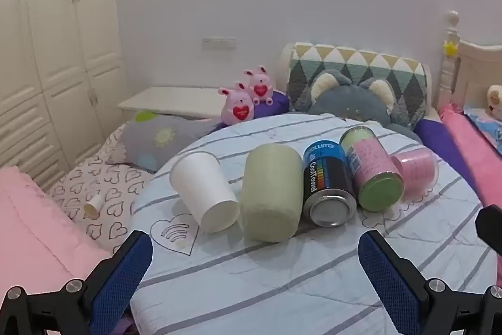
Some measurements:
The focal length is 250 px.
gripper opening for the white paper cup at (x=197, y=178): 57 millimeters
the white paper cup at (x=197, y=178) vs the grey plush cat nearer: the white paper cup
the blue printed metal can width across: 58 millimeters
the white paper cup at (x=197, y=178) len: 104 millimeters
